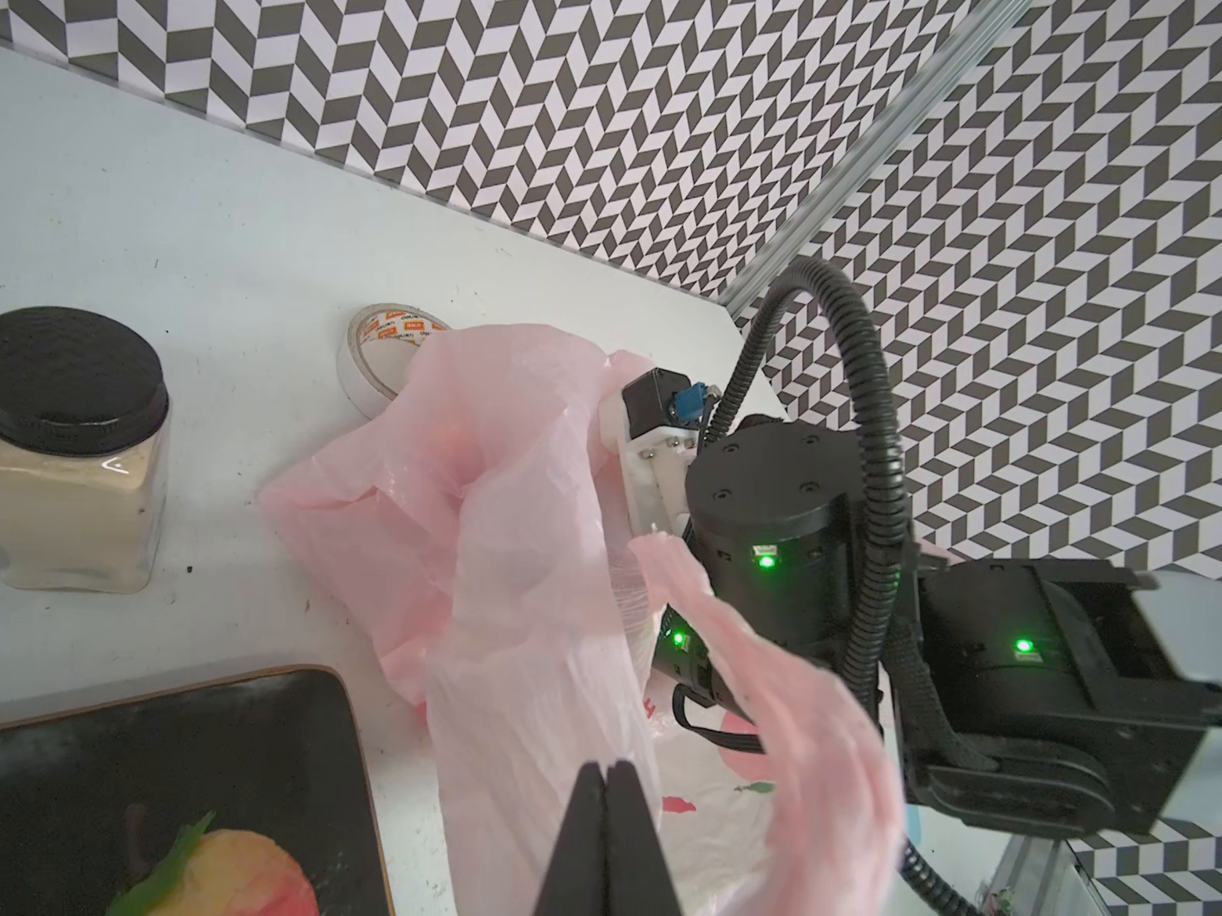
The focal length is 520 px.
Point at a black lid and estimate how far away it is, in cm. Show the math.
Position in the image: (63, 373)
Edge pixels: (66, 307), (66, 455)
Apparent size = 455 − 307 = 148 px
Physical size ≈ 4.4 cm
Depth = focal length × physical size / apparent size = 520 × 4.4 / 148 = 15.5 cm
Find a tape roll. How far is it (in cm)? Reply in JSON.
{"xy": [387, 334], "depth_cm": 36.9}
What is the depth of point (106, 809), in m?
0.18
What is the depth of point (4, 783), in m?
0.17
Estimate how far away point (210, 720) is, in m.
0.20
